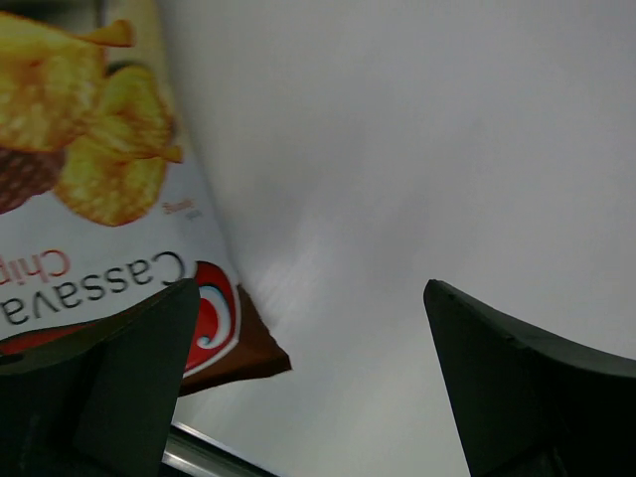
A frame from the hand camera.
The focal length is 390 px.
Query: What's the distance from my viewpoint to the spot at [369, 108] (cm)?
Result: It's 29.2 cm away.
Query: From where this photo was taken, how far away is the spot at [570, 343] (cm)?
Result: The depth is 8.8 cm.
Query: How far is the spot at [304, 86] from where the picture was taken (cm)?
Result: It's roughly 27.9 cm from the lens.
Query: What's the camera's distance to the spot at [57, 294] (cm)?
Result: Estimated at 19.1 cm.
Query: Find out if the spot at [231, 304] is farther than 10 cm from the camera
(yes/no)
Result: yes
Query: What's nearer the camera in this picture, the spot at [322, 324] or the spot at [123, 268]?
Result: That would be the spot at [123, 268].
